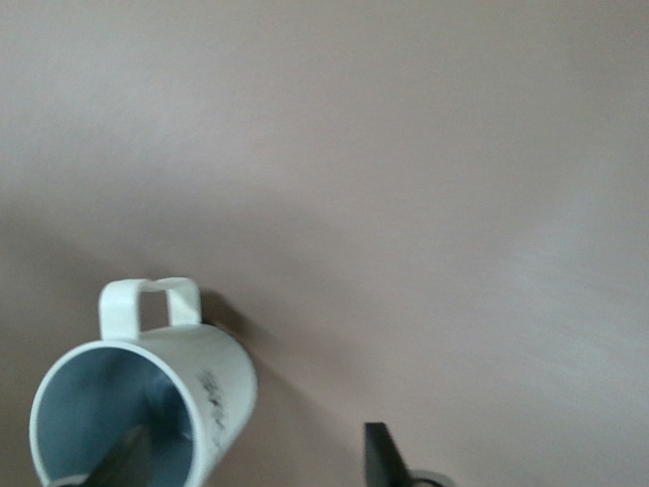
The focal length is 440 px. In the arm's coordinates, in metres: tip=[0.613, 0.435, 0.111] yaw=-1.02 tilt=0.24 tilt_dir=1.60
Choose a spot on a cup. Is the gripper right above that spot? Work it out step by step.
Cup: at (178, 379)
Where the gripper would land: (301, 376)
Gap right in the picture ~ -0.032 m
Gap up in the picture ~ 0.020 m
Picture right, in the arm's axes = (cos(yaw), sin(yaw)) = (cos(-1.02), sin(-1.02)) = (0.523, -0.852)
Picture up, in the arm's axes = (-sin(yaw), cos(yaw)) = (0.852, 0.523)
Move = gap right * picture right + gap up * picture up = -0.032 * (0.523, -0.852) + 0.020 * (0.852, 0.523) = (0.000, 0.038) m
Target = tip + move = (0.613, 0.435) + (0.000, 0.038) = (0.613, 0.473) m
Distance to move = sqrt(0.000**2 + 0.038**2) = 0.038 m
Lined up (within 0.02 m)? 0.038 >= 0.02, so no
